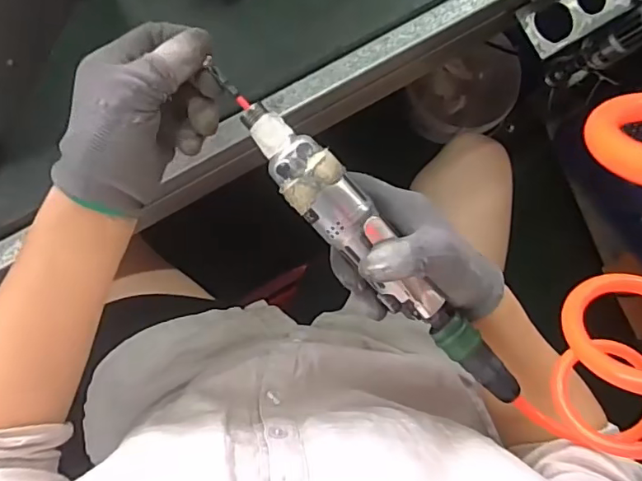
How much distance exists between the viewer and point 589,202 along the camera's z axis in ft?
3.636

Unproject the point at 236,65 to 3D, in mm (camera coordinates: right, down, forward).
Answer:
(-71, -150, 463)

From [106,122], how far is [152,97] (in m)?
0.031

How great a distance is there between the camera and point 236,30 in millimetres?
469

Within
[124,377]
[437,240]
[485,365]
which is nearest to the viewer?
[437,240]

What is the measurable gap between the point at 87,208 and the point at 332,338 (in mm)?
267

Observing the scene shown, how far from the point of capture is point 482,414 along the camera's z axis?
19.67 inches

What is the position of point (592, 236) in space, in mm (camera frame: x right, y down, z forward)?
(594, -8, 1125)

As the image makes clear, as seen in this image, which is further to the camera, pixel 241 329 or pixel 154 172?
pixel 241 329

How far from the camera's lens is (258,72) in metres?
0.465

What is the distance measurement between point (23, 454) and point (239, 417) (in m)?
0.140

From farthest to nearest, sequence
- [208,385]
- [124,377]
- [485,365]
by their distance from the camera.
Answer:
[124,377]
[208,385]
[485,365]

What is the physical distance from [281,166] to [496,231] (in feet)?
1.372

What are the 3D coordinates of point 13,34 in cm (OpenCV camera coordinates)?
(-23.2, -15.7, 42.3)

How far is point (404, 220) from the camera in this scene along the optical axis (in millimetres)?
356

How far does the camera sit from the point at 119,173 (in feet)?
1.131

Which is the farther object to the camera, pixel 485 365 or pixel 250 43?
pixel 250 43

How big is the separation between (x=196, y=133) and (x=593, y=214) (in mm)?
1003

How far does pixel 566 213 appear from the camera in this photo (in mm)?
1174

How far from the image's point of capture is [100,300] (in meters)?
0.392

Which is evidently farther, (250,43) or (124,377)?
(124,377)

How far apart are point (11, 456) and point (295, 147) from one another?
0.864ft

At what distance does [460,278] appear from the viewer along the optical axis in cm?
34.5
